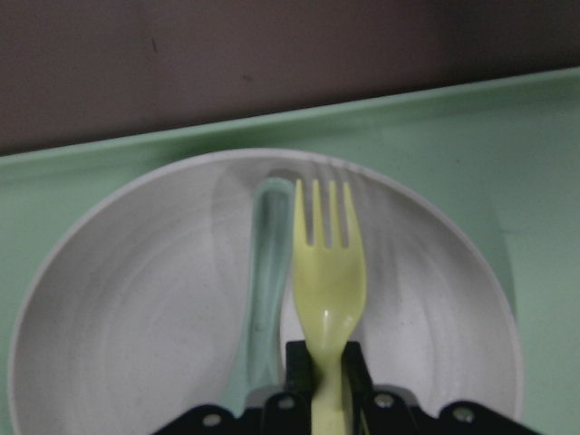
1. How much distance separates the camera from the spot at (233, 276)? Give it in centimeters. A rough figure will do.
about 18 cm
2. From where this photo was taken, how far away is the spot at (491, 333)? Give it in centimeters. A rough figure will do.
about 18 cm
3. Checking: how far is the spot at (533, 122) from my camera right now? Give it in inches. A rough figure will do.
about 7 in
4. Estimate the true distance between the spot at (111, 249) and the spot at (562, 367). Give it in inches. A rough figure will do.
about 8 in
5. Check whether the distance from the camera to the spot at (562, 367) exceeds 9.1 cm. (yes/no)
yes
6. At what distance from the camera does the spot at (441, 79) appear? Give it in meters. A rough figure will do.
about 0.17 m
